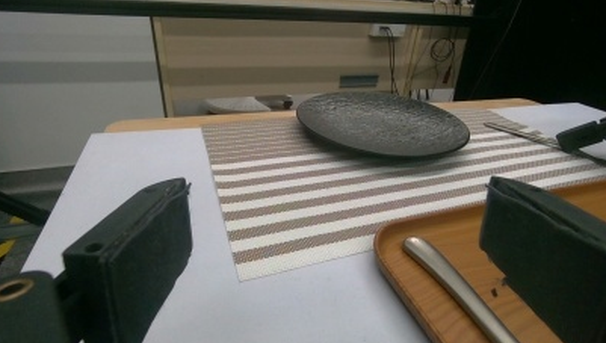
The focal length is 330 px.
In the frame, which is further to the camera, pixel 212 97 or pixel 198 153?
pixel 212 97

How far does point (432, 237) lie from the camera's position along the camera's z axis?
0.244 metres

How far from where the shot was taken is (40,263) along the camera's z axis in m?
0.201

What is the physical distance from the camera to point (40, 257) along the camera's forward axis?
205 mm

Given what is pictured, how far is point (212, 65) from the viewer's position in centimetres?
135.7

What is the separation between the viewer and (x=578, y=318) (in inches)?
2.63

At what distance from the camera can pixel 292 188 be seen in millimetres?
293

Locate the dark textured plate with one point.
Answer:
(384, 123)

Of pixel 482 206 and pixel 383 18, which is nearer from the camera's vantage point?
pixel 482 206

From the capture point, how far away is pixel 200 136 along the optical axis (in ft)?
1.236

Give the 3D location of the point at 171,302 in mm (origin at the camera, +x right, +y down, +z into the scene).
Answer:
(-74, 74, 183)

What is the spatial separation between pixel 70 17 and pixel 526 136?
135.2cm

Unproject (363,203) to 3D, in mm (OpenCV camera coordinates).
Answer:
(51, 27, 280)

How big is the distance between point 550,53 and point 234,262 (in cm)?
167.2

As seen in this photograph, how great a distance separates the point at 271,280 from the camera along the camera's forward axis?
0.202 meters

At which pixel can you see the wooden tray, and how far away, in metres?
[455, 239], 0.243 metres

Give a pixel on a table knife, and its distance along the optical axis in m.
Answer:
(455, 289), 0.195 m

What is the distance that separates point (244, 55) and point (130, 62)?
43.7 cm

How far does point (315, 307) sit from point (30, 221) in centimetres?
131.0

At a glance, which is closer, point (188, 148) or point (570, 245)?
point (570, 245)
